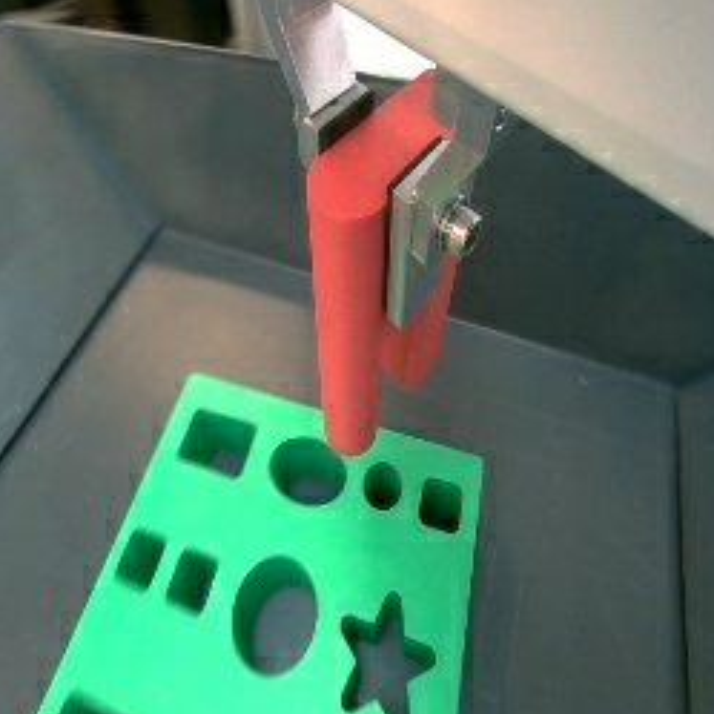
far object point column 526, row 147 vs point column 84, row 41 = point column 84, row 41
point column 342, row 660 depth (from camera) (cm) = 25.6
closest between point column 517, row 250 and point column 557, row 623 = point column 557, row 623
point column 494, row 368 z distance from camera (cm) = 40.1
